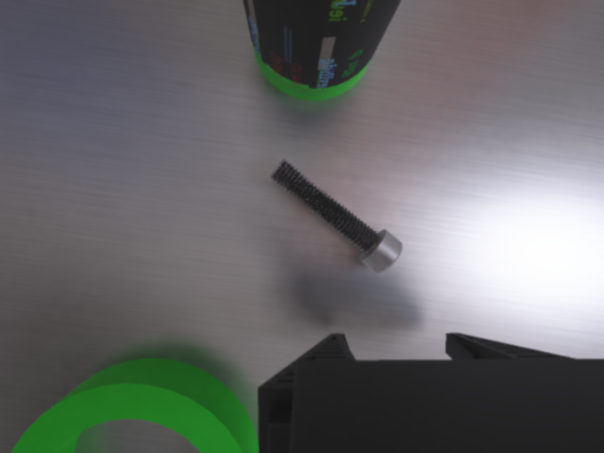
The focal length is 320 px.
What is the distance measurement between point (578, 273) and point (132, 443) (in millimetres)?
240

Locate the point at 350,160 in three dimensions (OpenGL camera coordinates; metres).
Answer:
(0.024, 0.032, -0.158)

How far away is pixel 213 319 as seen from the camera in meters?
0.16

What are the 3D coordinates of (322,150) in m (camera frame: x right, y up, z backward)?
(0.010, 0.037, -0.157)

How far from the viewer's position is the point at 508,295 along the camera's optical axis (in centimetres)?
16.3

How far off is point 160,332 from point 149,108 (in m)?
0.11

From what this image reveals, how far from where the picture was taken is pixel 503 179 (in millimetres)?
161

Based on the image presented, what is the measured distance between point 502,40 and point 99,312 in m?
0.24

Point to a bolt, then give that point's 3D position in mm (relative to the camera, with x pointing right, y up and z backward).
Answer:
(341,219), at (18, 3, -144)

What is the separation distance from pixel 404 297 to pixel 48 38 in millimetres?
212

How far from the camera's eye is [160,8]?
15.3 centimetres

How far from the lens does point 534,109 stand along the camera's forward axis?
6.33 inches

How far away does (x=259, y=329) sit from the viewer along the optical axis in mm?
158

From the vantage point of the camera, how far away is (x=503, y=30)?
159 mm

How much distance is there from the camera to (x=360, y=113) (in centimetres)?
15.8
